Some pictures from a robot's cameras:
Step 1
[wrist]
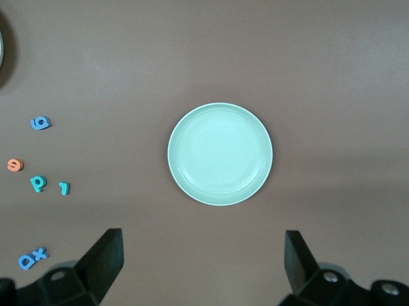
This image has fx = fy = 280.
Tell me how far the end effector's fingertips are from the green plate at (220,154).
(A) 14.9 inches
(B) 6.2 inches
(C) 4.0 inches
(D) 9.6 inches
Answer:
(A)
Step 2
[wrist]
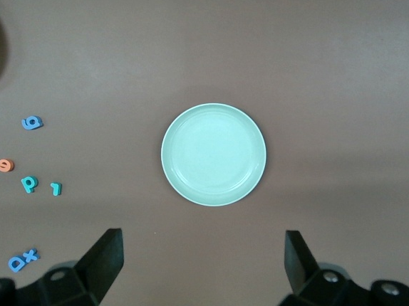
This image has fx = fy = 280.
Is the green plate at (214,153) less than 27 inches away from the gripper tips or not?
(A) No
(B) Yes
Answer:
(B)
